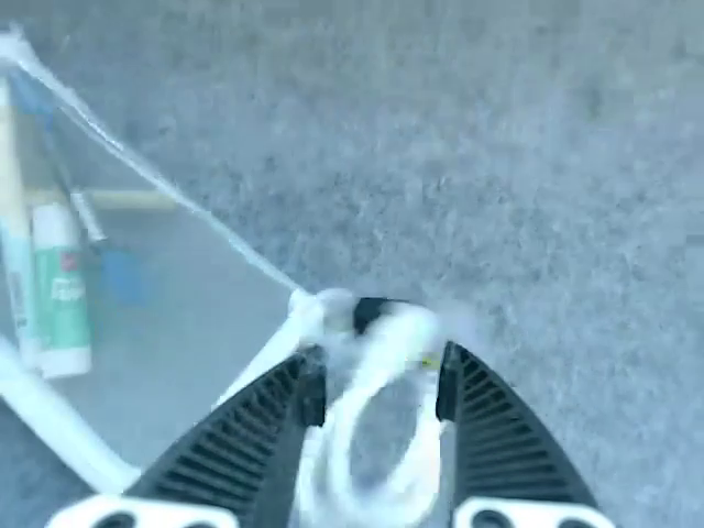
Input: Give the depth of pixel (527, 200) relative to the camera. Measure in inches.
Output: About 10.0 inches.
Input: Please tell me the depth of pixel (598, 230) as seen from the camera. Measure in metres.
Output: About 0.251 metres.
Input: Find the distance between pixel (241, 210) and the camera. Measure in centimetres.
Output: About 25.5 centimetres.
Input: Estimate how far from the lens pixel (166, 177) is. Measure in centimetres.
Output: About 26.0 centimetres.
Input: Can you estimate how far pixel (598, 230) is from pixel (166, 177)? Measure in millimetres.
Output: About 223 millimetres.
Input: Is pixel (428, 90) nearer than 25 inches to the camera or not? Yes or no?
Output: Yes.
